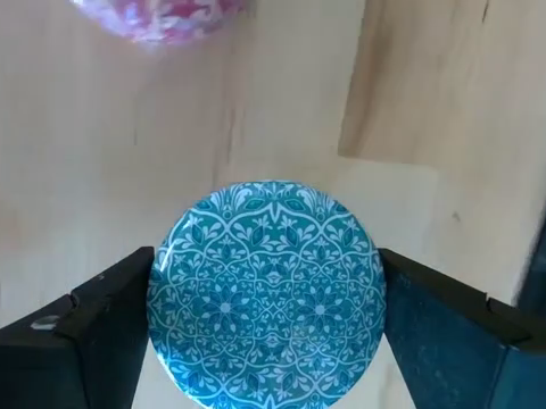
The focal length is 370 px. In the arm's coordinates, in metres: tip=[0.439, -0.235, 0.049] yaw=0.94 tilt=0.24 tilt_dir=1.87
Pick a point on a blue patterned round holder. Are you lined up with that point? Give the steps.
Blue patterned round holder: at (267, 288)
Where the gripper would land: (265, 271)
Offset right in the picture ≈ -0.005 m
Offset up in the picture ≈ 0.004 m
Picture right, in the arm's axes = (cos(yaw), sin(yaw)) = (cos(0.94), sin(0.94)) = (0.590, 0.808)
Picture up, in the arm's axes = (-sin(yaw), cos(yaw)) = (-0.808, 0.590)
Move = offset right × picture right + offset up × picture up = -0.005 × (0.590, 0.808) + 0.004 × (-0.808, 0.590) = (-0.006, -0.002) m
Target = tip + move = (0.439, -0.235) + (-0.006, -0.002) = (0.433, -0.237) m
Distance to move = √((-0.006)² + (-0.002)²) = 0.006 m
Lined up (within 0.02 m)? 0.006 < 0.02, so yes
